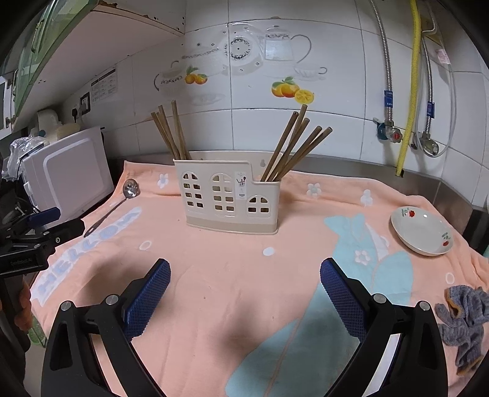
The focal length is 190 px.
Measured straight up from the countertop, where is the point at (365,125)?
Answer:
20.9 centimeters
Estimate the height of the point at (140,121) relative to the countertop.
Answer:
22.4 centimeters
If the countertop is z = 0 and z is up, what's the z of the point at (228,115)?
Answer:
20.6 centimeters
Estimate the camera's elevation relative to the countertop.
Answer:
22.5 centimeters
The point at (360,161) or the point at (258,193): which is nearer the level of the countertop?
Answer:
the point at (258,193)
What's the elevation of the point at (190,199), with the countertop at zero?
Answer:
6.2 centimeters
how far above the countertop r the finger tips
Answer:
12.8 centimeters
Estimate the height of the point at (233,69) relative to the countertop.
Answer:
32.6 centimeters
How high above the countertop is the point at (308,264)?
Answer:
0.0 centimeters
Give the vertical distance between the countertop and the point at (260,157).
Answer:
13.1 centimeters
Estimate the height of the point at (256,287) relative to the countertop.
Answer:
0.0 centimeters
